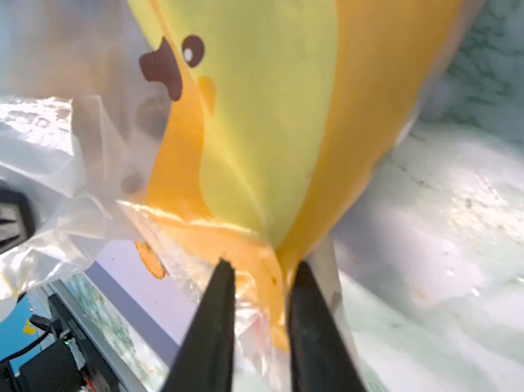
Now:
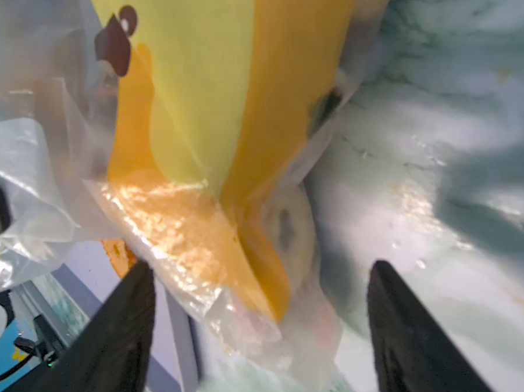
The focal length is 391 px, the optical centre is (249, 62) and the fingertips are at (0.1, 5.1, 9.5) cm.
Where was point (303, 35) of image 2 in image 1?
[384, 91]
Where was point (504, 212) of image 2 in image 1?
out of view
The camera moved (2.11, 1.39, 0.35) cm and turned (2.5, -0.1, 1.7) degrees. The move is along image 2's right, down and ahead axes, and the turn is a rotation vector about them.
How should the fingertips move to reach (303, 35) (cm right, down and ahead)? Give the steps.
Match in image 1: (384, 91)
Lens distortion: small
With the camera's turn undone = (384, 91) rotated by (-2.5, 0.1, -1.7) degrees = (386, 104)
Parallax in x = 386 - 303 = 83 px
Pixels from centre = 386 - 249 = 137 px
Depth = (focal length × move right - pixels from centre × move ahead) / parallax = (391 × 2.11 - 137 × 0.35) / 83 = (825.01 - 47.95) / 83 = 777.06 / 83 = 9.4 cm
Right of the camera = (x - centre x) × depth / focal length = (303 - 249) × 9.4 / 391 = 1.3 cm
Down from the camera = (y - centre y) × depth / focal length = (35 - 62) × 9.4 / 391 = -0.6 cm
From the fingertips = (right, down, depth) - fingertips = (1.3, -0.6, 9.4) - (0.1, 5.1, 9.5) = (1.2, -5.7, -0.1) cm
Would the fingertips close on that exact spot? no
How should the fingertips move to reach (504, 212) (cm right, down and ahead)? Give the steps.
Match in image 1: out of view, so can't triangulate
Depth ≈ 9.1 cm
Right of the camera ≈ 5.9 cm
Down from the camera ≈ 3.3 cm
From the fingertips = (right, down, depth) - fingertips = (5.9, 3.3, 9.1) - (0.1, 5.1, 9.5) = (5.8, -1.8, -0.4) cm
Would the fingertips close on that exact spot? no
